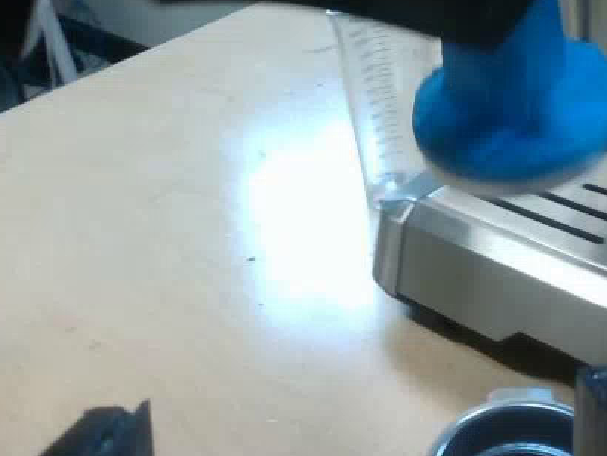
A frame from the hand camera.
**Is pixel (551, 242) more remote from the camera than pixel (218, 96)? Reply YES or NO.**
NO

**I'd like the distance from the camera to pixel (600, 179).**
15 in

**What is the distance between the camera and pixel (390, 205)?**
16 in

